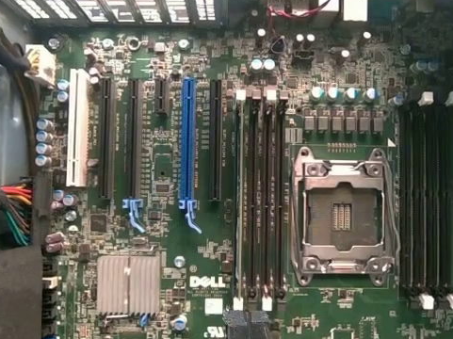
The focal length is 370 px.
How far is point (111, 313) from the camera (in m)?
0.270
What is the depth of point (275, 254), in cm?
27.6
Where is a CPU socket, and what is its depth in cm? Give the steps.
Pixel: (339, 196)
Edges: (342, 273), (343, 160)
Size in the image = √((343 - 342)² + (273 - 160)²) = 113 px
True size ≈ 8.4 cm
Distance from the camera = focal length · true size / size in the image = 370 · 8.4 / 113 = 27.5 cm
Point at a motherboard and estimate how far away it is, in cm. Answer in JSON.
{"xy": [266, 168], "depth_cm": 28.1}
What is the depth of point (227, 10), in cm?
26.4
